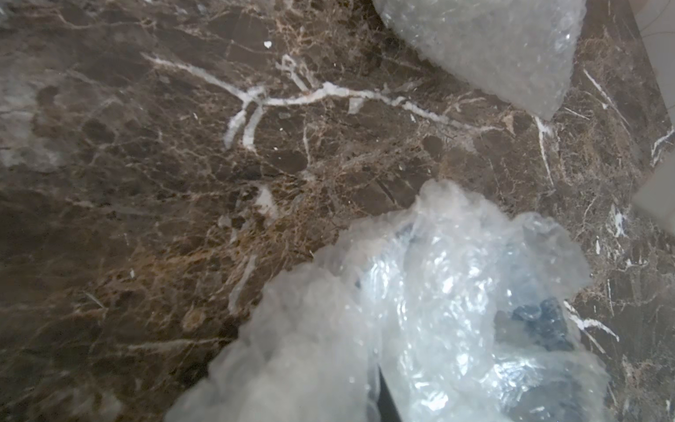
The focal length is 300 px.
### Depth estimate for pixel <204, 371>, please. (in centimeters)
12 cm

### Let me know the depth of the point at <542, 322>. (in centimeters)
13 cm

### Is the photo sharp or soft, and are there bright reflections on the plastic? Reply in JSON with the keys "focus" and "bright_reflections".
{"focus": "soft", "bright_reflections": true}

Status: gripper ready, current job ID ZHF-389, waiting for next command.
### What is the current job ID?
The current job ID is ZHF-389.

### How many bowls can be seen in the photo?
There are no bowls in the photo.

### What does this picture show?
It shows clear, crumpled bubble wrap on a brown marble-patterned surface with white veins.

